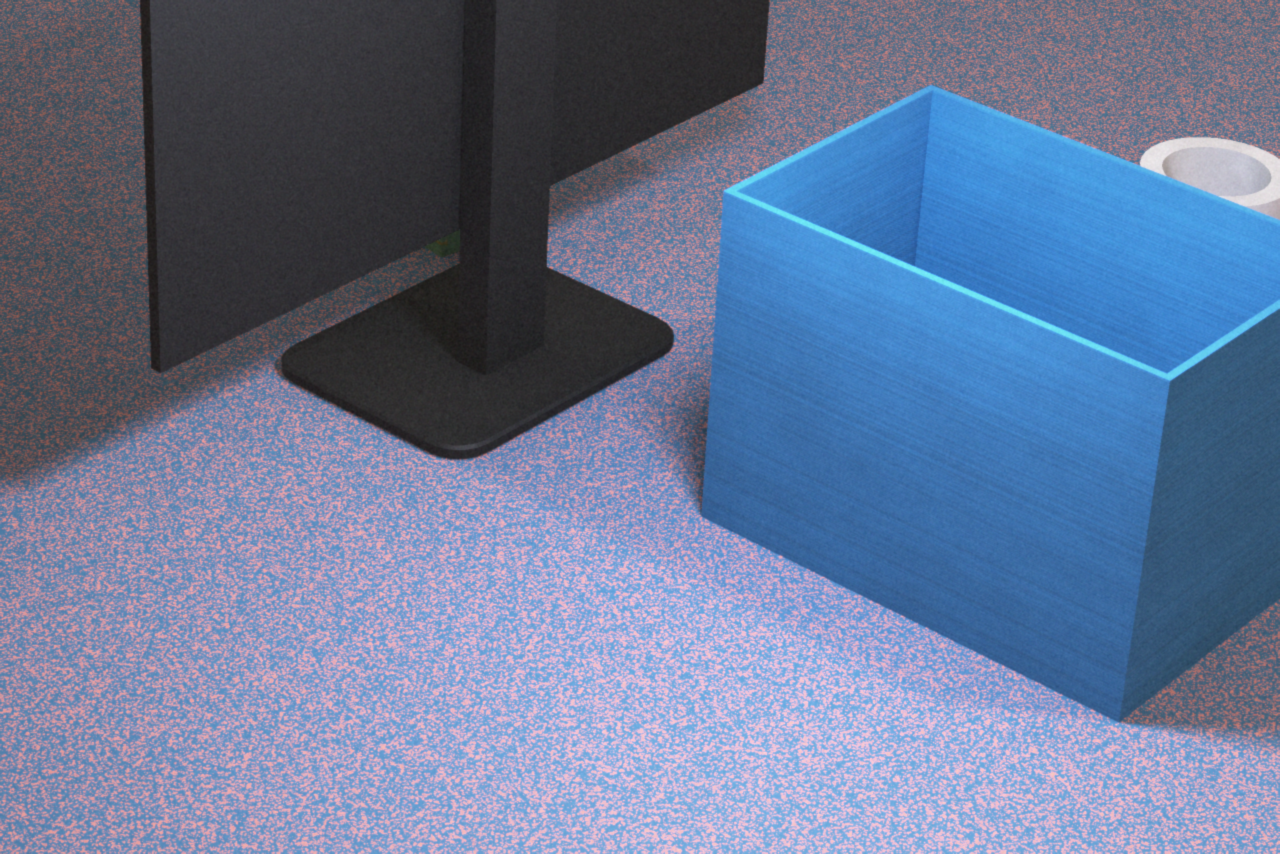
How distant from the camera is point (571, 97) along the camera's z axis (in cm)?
216.0

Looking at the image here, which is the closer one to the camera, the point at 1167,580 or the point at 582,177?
the point at 1167,580

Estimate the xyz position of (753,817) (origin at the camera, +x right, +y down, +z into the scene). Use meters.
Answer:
(0.060, 0.206, 1.794)

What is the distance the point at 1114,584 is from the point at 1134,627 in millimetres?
27

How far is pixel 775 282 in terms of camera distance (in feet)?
6.332

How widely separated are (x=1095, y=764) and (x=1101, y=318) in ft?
1.029

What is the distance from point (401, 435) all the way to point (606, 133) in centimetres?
25.5

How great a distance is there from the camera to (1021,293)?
2.072 meters

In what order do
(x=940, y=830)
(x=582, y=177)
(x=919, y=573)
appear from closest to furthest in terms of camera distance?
(x=940, y=830) < (x=919, y=573) < (x=582, y=177)

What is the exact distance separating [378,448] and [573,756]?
332mm

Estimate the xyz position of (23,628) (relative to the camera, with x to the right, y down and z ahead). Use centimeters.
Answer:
(-34.6, 11.3, 191.0)

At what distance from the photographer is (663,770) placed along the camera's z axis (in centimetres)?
182.6

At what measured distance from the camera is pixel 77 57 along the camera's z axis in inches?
100.31

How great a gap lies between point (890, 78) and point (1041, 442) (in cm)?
79.1

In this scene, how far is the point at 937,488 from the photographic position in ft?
6.257

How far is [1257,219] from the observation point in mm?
1936

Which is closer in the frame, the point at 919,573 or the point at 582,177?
the point at 919,573

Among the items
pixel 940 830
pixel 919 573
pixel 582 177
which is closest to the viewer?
pixel 940 830

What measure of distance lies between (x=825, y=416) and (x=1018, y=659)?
17.6cm

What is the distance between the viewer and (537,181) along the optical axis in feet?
6.955

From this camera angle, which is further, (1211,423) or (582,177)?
(582,177)

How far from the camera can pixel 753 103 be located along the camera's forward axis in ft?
8.320

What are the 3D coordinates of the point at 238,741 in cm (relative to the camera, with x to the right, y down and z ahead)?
(-21.6, 16.9, 183.0)
